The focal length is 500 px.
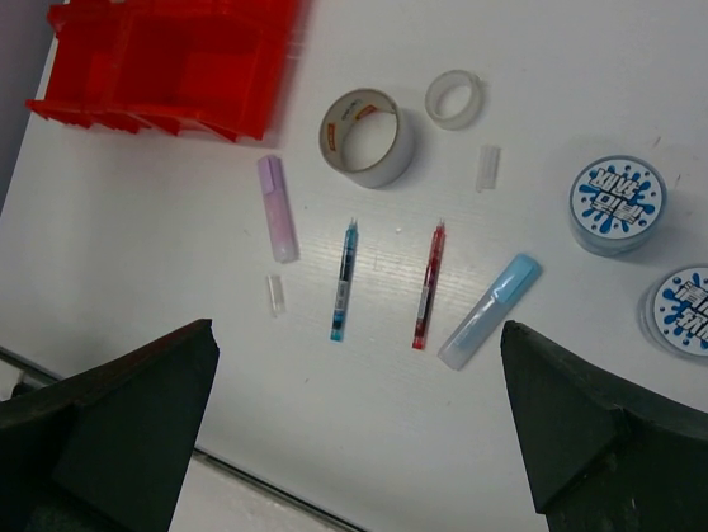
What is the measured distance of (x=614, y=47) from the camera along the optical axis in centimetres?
42.4

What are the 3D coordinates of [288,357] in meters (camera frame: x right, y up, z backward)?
(-0.067, -0.094, -0.516)

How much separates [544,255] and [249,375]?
322mm

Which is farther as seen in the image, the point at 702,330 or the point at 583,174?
the point at 583,174

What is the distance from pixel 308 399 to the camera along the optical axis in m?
0.500

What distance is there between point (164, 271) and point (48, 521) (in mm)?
555

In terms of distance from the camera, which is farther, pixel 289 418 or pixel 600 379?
pixel 289 418

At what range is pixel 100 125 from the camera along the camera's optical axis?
68.0 centimetres

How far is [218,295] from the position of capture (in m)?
0.563

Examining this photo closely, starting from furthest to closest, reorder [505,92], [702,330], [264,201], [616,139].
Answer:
[264,201]
[505,92]
[616,139]
[702,330]

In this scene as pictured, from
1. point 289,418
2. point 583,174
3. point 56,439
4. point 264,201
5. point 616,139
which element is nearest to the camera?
point 56,439

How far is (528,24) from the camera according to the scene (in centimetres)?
45.8

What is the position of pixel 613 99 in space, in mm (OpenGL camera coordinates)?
(225, 144, -418)

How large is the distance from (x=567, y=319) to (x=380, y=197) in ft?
0.688

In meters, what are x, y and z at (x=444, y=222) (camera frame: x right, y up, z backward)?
(0.086, 0.041, -0.466)

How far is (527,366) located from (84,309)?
654 mm

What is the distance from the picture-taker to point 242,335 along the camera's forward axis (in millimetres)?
542

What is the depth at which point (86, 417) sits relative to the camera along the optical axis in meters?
0.085

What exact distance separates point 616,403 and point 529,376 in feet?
0.122

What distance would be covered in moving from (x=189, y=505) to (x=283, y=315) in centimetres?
23.0

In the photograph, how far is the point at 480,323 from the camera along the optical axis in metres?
0.439

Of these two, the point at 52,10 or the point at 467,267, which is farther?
the point at 52,10

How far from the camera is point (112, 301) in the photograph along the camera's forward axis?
62.9 cm
